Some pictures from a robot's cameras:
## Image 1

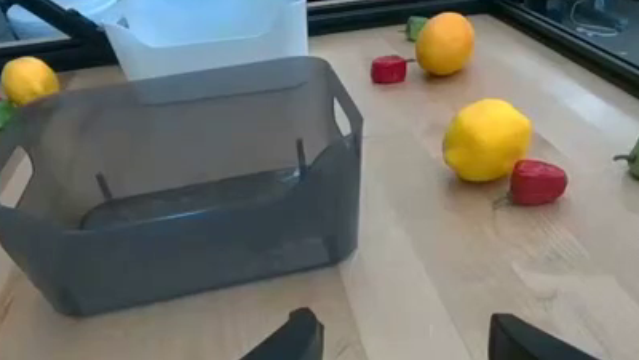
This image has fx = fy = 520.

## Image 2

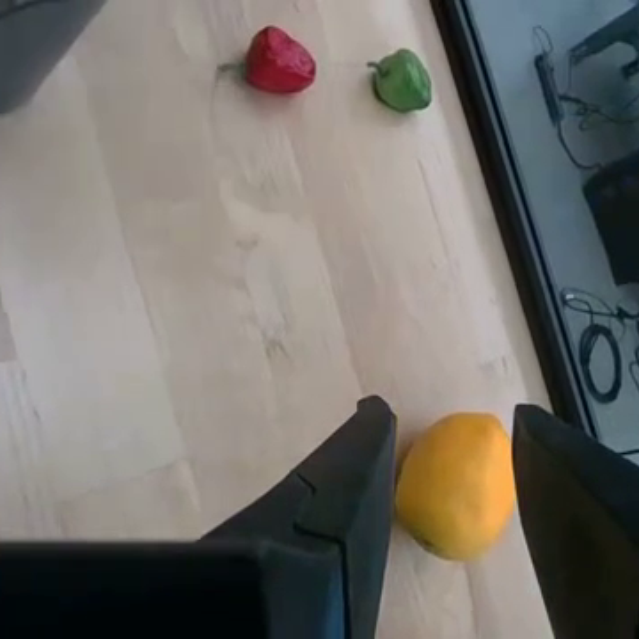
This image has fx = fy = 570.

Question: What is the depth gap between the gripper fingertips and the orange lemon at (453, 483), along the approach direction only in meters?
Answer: ~0.126 metres.

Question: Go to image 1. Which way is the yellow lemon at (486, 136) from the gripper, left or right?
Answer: Right.

